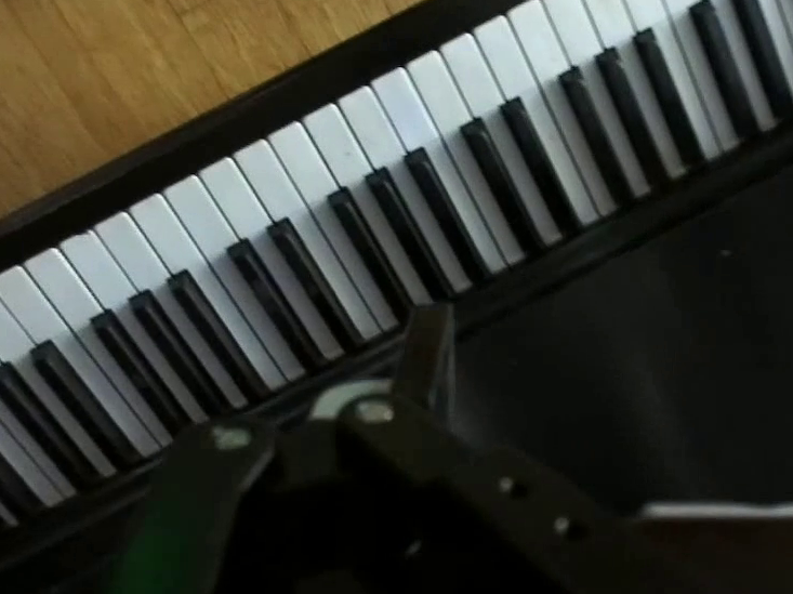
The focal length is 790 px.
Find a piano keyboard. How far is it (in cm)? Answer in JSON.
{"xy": [11, 399], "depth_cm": 49.1}
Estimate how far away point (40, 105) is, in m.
1.129
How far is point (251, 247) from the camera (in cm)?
49.7
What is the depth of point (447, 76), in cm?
48.9
